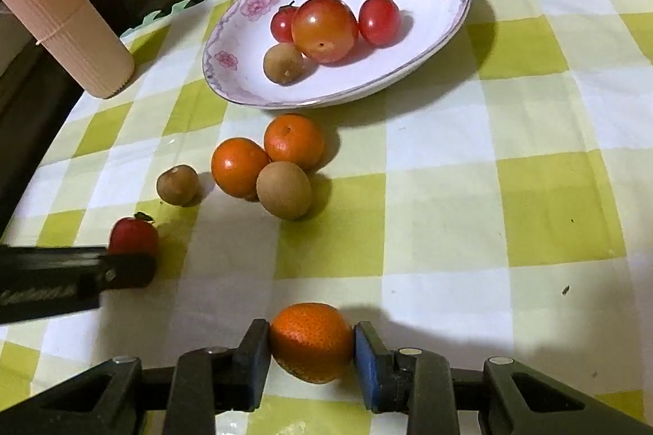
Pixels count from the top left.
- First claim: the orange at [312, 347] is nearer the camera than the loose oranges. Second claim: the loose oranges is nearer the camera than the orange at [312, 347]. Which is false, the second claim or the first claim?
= the second claim
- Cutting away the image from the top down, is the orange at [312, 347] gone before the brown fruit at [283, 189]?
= no
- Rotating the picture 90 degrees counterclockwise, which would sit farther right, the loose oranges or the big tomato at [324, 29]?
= the loose oranges
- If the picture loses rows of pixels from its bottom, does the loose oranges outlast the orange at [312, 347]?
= yes
